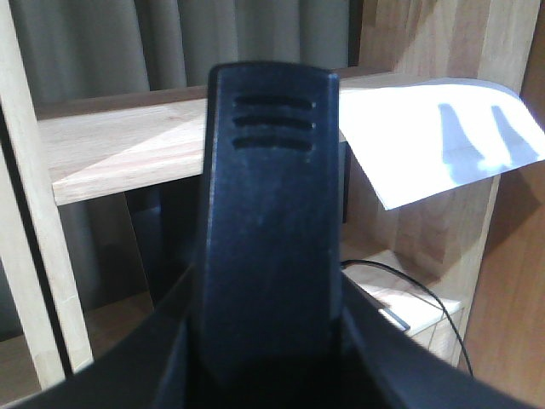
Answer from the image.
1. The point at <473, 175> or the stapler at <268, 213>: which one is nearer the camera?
The stapler at <268, 213>.
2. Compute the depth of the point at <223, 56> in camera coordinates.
689mm.
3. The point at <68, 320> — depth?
342mm.
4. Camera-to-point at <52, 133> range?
419mm.
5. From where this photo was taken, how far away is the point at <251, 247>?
84mm.
